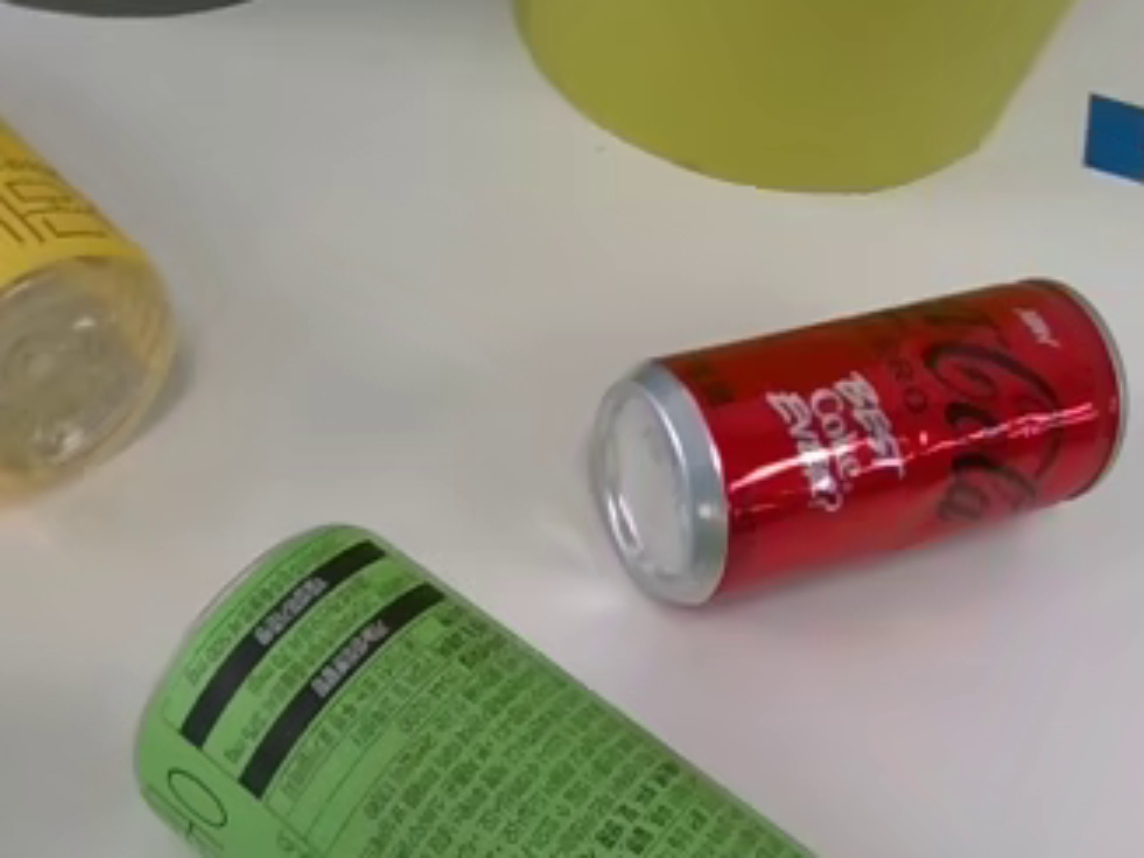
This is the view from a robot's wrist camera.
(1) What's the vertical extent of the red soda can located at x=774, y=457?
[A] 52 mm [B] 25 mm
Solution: [A] 52 mm
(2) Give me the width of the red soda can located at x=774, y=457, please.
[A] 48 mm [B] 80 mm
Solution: [A] 48 mm
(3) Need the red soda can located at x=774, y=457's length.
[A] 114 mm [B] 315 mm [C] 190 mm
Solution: [A] 114 mm
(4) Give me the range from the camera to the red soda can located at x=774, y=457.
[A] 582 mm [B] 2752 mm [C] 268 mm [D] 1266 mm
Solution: [C] 268 mm
